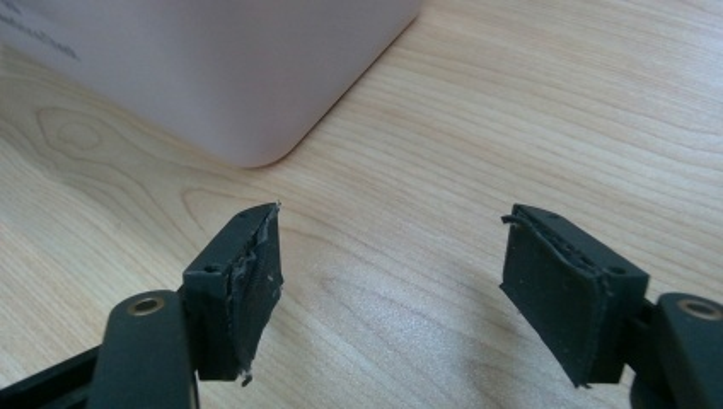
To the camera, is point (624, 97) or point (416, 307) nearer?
point (416, 307)

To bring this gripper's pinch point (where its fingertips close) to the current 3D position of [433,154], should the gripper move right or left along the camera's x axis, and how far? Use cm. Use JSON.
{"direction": "right", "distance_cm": 2.0}

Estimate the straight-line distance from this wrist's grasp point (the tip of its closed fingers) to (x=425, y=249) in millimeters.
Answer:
22

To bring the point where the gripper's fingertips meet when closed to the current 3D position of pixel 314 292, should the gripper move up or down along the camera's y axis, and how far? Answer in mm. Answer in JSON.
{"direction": "down", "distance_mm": 22}

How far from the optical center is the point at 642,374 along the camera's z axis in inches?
2.46

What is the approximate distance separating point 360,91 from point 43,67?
170 millimetres

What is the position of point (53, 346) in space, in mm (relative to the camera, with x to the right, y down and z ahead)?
(-97, 45, 117)

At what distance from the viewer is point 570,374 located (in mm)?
73

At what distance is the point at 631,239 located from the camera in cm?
12.4

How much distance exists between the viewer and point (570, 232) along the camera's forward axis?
78 millimetres

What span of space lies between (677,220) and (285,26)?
0.482 ft

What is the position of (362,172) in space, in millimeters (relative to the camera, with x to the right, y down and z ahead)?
(1, -12, 146)

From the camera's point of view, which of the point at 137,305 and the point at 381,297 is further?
the point at 381,297

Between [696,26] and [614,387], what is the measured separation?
19.2 centimetres

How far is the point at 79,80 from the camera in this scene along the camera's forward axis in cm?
16.1

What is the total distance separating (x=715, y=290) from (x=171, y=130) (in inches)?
7.72

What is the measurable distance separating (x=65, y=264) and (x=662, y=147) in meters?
0.228

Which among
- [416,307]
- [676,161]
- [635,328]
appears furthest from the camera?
[676,161]

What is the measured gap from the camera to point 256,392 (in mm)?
107

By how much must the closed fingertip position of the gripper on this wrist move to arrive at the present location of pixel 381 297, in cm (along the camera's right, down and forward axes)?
(-0.2, 2.4, 0.7)

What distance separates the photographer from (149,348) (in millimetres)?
54

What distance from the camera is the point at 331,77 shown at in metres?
0.150

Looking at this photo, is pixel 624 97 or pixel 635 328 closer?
pixel 635 328

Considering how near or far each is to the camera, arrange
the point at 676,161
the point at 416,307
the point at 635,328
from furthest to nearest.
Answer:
1. the point at 676,161
2. the point at 416,307
3. the point at 635,328

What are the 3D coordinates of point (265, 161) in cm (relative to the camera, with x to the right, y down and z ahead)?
(-3.7, -1.6, 14.2)

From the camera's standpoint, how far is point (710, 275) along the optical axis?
11.6cm

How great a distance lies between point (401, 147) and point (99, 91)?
0.131 m
